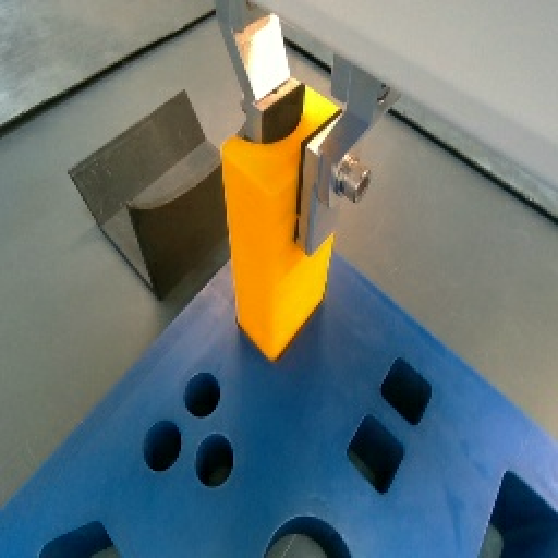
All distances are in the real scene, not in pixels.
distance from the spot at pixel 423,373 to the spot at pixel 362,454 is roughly 2 in
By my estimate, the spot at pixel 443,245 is 12 in from the camera.
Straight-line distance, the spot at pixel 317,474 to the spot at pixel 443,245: 8 in.
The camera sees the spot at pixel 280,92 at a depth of 5 in.
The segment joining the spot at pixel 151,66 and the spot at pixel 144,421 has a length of 14 in.
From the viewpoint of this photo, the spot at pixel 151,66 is 16 in away.
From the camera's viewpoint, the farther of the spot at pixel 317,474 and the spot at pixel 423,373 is the spot at pixel 423,373.
